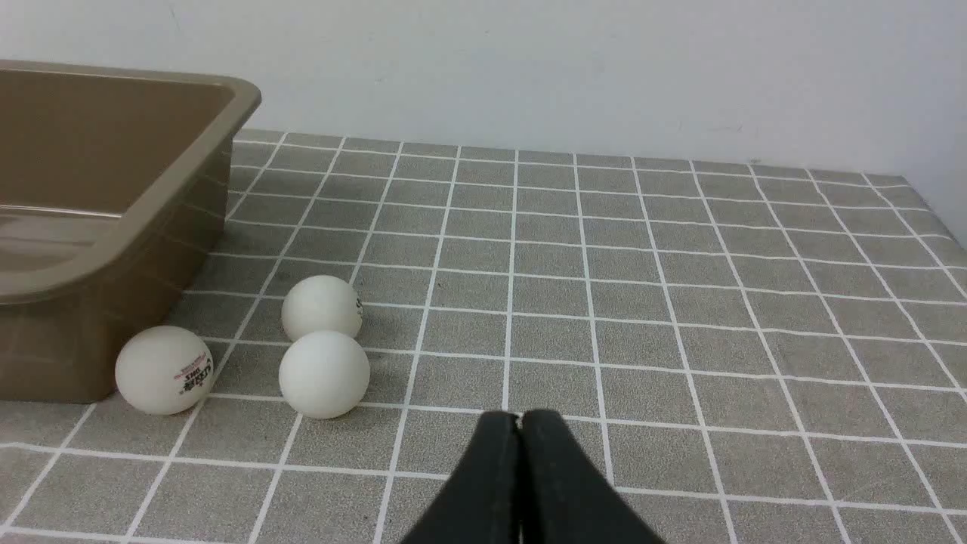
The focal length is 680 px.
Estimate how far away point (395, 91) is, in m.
0.56
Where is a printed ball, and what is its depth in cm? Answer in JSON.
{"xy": [164, 371], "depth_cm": 30.1}
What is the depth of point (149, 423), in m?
0.32
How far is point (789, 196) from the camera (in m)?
0.54
